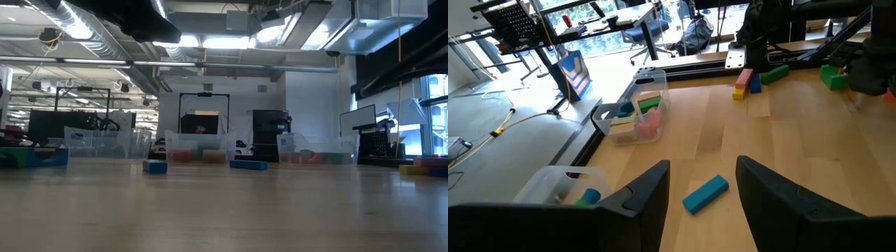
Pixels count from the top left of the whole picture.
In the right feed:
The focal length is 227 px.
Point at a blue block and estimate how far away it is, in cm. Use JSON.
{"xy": [705, 194], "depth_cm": 35.2}
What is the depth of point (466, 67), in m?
3.919
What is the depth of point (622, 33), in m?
2.998
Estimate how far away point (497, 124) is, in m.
2.803
